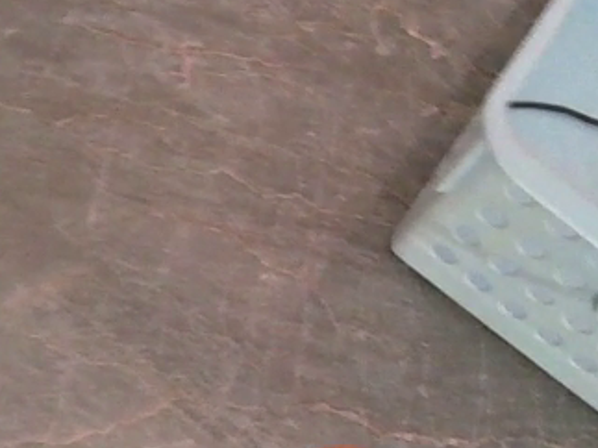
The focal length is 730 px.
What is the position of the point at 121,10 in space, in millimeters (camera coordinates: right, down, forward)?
(-67, -80, 275)

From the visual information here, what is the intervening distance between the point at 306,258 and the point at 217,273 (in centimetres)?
3.2

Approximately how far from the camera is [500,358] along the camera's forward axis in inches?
10.21

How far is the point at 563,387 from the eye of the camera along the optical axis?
262 millimetres

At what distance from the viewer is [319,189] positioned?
26.7cm

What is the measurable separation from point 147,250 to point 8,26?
0.318 ft

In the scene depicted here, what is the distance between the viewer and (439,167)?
0.28 metres

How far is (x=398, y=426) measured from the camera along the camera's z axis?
0.24 metres

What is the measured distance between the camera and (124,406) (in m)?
0.21

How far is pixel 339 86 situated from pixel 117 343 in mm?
135

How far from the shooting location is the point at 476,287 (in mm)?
244

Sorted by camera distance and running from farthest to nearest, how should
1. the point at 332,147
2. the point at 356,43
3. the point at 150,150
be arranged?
the point at 356,43
the point at 332,147
the point at 150,150

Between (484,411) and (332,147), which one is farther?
(332,147)

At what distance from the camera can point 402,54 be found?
1.012 feet

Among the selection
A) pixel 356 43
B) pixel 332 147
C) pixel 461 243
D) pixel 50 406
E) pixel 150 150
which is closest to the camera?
pixel 50 406

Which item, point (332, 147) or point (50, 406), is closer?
point (50, 406)

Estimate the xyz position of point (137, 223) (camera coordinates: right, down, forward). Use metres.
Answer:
(-0.053, 0.000, 0.240)

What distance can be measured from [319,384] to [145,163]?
9.5 cm

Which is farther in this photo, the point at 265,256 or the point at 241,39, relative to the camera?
the point at 241,39

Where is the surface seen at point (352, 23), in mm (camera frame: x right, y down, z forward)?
(22, -83, 307)

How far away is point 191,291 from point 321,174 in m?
0.07

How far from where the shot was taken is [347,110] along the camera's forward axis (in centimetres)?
28.7

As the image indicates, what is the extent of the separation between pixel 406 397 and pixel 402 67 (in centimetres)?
13.8
